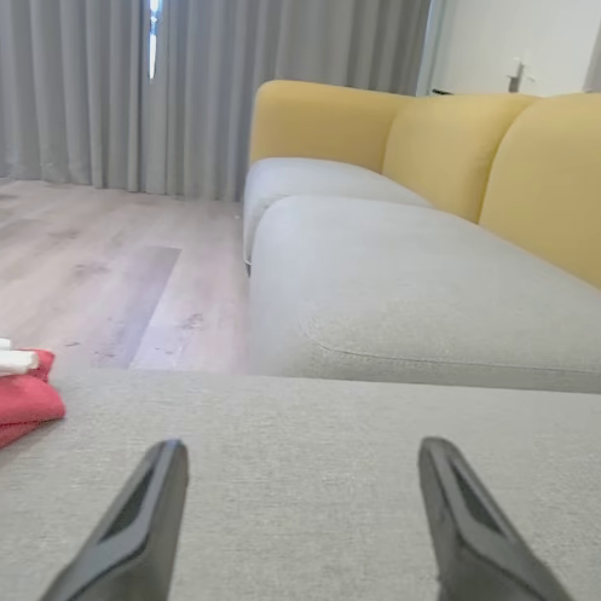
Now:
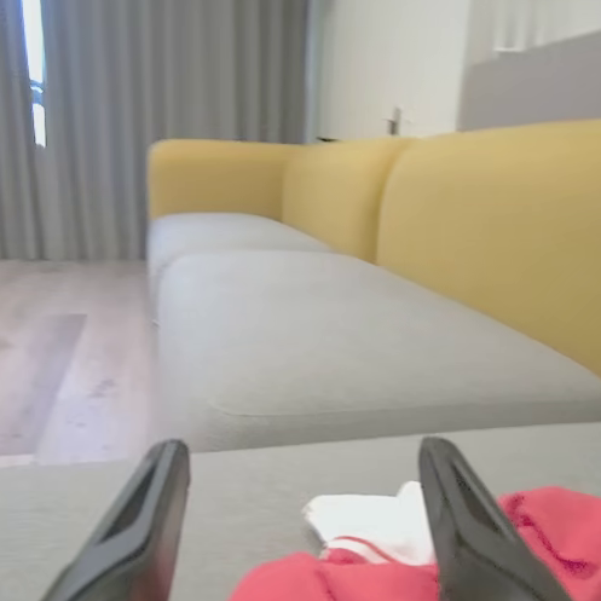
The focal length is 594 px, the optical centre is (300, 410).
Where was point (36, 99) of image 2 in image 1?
[152, 31]
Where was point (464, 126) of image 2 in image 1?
[593, 87]
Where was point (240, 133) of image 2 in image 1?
[349, 79]
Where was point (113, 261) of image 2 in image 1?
[208, 201]
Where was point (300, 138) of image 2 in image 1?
[411, 88]
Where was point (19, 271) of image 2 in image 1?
[119, 201]
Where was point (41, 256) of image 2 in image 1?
[140, 189]
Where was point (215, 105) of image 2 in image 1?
[328, 49]
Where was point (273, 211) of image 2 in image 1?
[375, 162]
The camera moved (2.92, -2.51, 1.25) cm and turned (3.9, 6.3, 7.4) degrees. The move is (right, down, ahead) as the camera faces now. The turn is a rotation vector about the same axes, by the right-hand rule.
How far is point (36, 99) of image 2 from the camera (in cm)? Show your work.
Same point in image 1: (152, 31)
Lens distortion: too large to triangulate
Depth by eye ≈ 316.9 cm
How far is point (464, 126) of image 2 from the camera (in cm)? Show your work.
Same point in image 1: (593, 87)
Lens distortion: too large to triangulate
Depth by eye ≈ 181.5 cm
